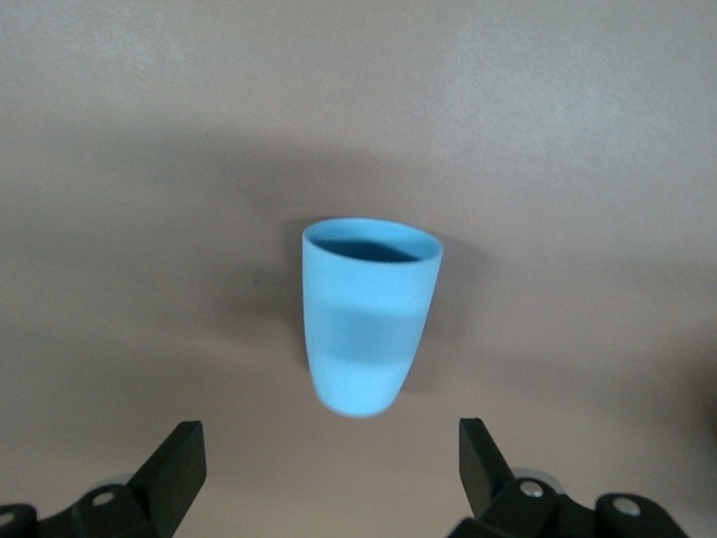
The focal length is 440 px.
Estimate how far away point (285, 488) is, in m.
0.342
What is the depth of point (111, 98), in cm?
26.0
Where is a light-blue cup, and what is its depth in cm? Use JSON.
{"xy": [370, 268], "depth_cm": 20.4}
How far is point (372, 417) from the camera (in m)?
0.313
